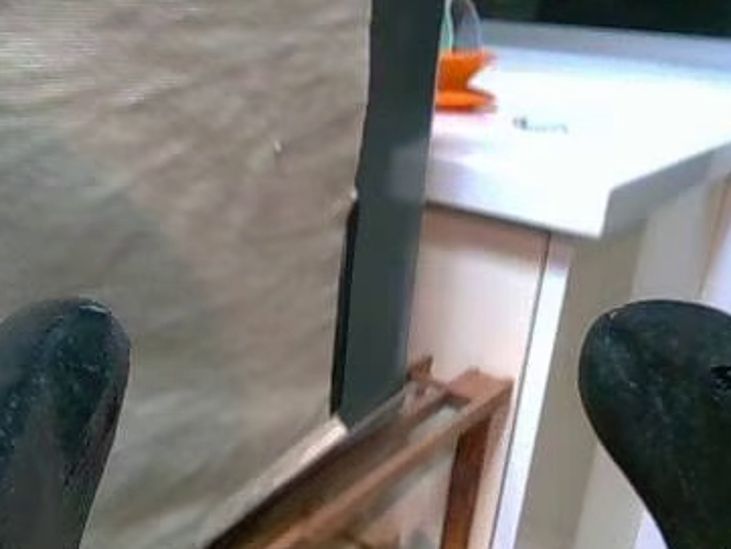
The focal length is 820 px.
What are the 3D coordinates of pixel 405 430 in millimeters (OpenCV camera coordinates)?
(26, 104, 554)

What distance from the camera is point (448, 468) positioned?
658 mm

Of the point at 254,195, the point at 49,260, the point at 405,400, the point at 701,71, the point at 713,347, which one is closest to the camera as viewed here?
the point at 713,347

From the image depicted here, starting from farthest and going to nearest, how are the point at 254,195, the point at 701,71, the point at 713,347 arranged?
the point at 701,71 → the point at 254,195 → the point at 713,347

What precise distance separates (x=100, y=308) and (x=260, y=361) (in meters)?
0.278

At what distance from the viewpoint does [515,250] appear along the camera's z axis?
60.5 cm

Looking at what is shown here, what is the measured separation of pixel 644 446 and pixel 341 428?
0.369m

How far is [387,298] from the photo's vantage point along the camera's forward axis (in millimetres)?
475

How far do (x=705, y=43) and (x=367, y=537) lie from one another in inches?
29.20

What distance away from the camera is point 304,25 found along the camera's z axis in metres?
0.338

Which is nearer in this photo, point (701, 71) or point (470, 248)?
point (470, 248)

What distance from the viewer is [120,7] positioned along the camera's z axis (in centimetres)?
26.0

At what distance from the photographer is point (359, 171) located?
405 millimetres

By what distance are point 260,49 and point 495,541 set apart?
49.5cm

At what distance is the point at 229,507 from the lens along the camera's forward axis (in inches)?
14.70

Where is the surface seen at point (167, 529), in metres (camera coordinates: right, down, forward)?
(-0.084, 0.108, 0.340)

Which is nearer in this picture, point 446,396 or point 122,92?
point 122,92

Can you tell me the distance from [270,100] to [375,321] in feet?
0.569

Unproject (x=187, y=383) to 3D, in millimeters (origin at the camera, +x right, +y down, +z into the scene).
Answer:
(-73, 45, 331)

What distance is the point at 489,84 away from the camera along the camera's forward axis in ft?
3.356

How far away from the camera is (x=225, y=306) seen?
0.340 metres

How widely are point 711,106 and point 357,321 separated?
72.5cm

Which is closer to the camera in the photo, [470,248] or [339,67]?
[339,67]
